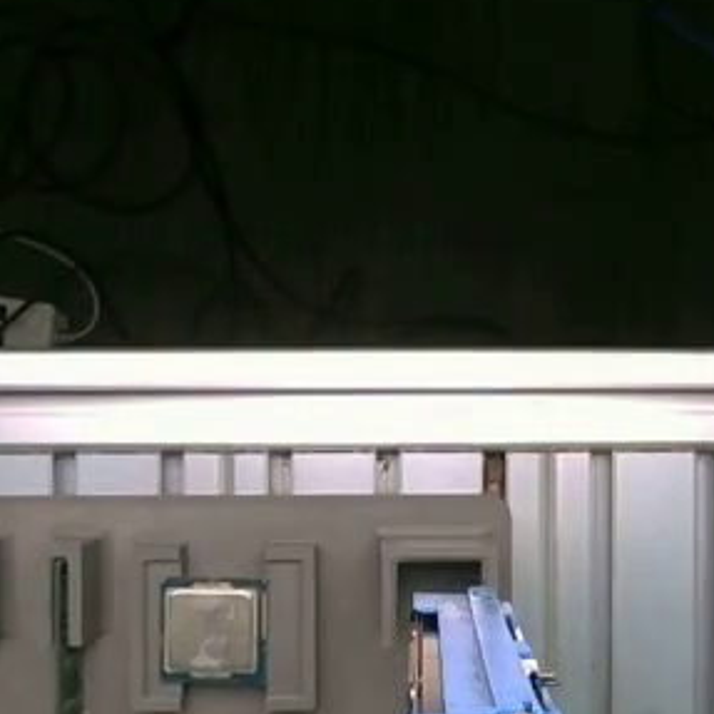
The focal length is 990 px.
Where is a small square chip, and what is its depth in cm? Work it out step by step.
Pixel: (215, 620)
Edges: (162, 631), (264, 631)
Span in pixels = 264 - 162 = 102 px
Physical span ≈ 3.6 cm
Distance from the camera = focal length * physical span / span in pixels = 990 * 3.6 / 102 = 34.9 cm
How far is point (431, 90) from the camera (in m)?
1.206
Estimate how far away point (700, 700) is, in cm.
37.4
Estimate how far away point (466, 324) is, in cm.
121.0
